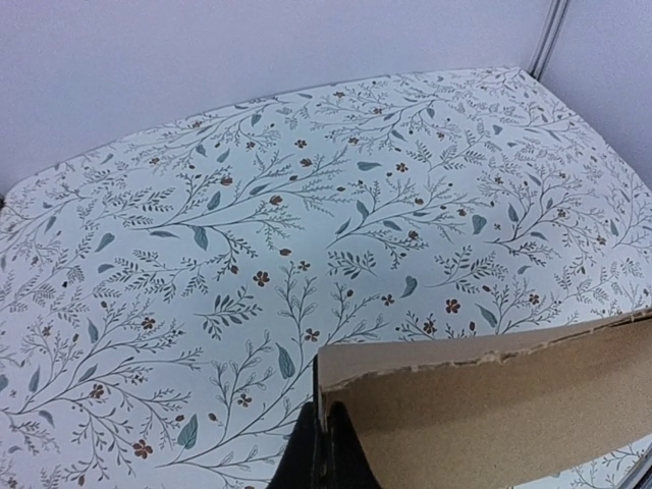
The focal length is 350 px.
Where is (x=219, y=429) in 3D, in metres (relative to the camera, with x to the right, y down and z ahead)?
(-0.090, 0.166, 0.262)

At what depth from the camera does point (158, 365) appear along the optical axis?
0.957 ft

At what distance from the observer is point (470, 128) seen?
0.51 metres

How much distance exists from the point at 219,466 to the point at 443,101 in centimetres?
61.0

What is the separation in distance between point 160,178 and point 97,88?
0.18 meters

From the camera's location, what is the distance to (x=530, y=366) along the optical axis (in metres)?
0.12

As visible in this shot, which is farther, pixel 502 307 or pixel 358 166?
pixel 358 166

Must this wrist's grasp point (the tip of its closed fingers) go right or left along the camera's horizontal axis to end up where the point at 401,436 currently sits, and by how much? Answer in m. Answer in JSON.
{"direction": "right", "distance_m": 0.028}

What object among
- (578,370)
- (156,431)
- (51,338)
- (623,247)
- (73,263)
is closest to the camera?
(578,370)

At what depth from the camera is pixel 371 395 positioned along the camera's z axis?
11.6 centimetres

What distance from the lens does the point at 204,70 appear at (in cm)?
46.4

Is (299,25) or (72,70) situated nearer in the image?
(72,70)

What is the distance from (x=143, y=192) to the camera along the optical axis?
41.7cm

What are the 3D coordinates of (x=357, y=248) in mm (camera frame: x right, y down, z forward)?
(37, 10, 373)

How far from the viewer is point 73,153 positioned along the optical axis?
1.511 ft

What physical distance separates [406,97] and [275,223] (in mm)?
340

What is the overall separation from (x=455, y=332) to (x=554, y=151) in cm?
40.1

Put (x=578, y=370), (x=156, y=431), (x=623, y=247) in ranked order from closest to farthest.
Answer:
(x=578, y=370) < (x=156, y=431) < (x=623, y=247)

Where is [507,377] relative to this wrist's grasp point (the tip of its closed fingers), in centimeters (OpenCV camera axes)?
(7.2, 0.1, 2.2)

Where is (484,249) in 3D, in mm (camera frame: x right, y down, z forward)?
(188, 12, 376)

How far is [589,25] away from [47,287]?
107.1 cm

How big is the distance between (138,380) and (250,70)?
45.5 centimetres

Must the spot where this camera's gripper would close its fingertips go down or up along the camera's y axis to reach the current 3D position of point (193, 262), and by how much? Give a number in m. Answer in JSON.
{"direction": "up", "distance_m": 0.027}

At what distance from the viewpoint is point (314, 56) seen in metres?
0.51

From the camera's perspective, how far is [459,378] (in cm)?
11.5

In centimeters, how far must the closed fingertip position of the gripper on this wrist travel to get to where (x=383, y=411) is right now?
3.2

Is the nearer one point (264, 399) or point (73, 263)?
point (264, 399)
